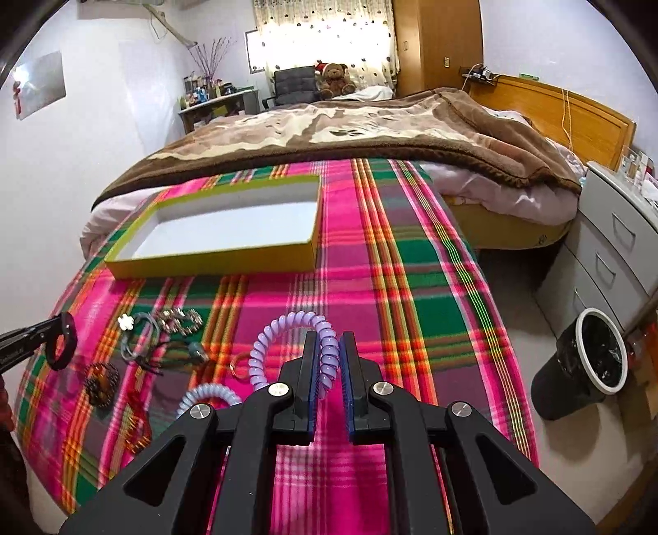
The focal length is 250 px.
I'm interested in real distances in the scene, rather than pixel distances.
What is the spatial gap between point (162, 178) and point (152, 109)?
1.72 metres

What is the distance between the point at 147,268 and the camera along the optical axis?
23.0 cm

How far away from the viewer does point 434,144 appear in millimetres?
497

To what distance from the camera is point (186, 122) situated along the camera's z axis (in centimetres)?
190.3

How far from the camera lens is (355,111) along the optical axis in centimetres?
120.4

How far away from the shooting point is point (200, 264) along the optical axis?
0.22 metres

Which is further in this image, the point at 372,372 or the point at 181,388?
the point at 181,388

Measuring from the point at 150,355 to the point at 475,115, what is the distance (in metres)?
1.32

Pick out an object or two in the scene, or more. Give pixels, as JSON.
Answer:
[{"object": "purple spiral hair tie", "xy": [286, 325]}, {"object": "black bin", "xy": [584, 362]}]

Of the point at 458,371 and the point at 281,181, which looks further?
the point at 281,181

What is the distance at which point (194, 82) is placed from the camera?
1793 mm

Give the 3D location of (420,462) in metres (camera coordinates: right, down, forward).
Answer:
(0.021, 0.042, 0.043)

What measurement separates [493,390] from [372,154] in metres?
0.52

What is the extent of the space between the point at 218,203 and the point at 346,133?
27.87 inches

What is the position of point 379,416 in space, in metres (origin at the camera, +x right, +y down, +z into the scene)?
(0.015, 0.041, 0.065)

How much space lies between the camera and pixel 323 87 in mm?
1922

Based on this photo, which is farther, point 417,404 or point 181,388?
point 181,388

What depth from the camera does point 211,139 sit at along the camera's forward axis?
916 mm
